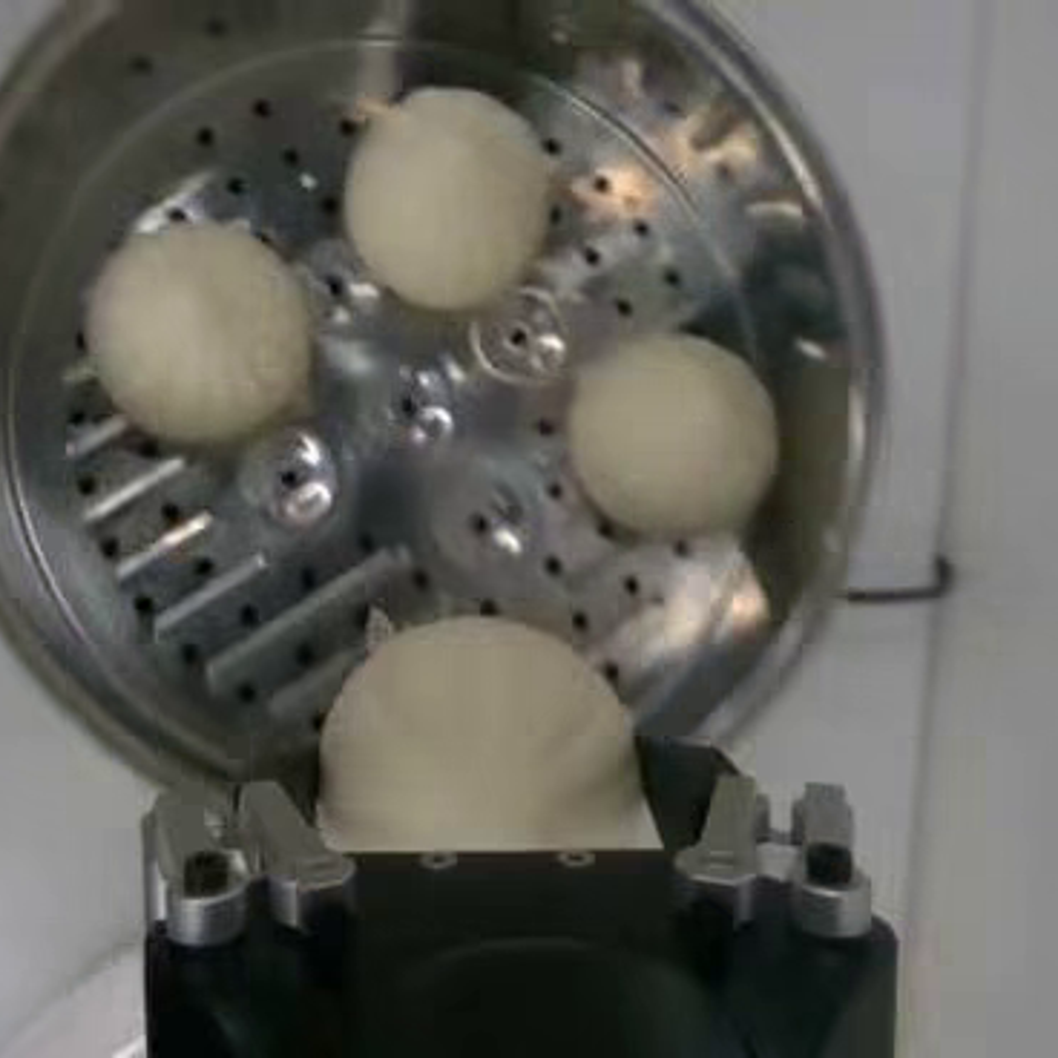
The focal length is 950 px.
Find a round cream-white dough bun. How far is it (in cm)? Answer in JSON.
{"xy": [449, 168], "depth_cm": 31.6}
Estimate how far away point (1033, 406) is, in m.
0.523
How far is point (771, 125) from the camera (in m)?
0.315
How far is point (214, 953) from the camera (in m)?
0.141
